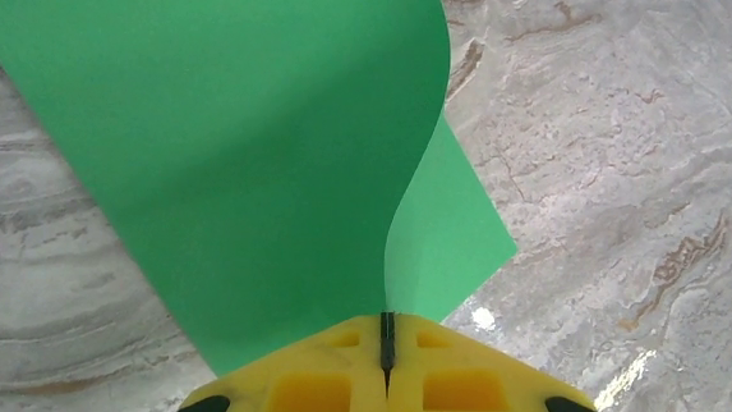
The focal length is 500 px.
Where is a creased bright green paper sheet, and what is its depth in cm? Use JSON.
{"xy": [215, 21], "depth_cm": 13.1}
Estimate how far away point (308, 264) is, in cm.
13.7
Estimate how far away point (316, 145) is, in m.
0.140
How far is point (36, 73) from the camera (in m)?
0.114
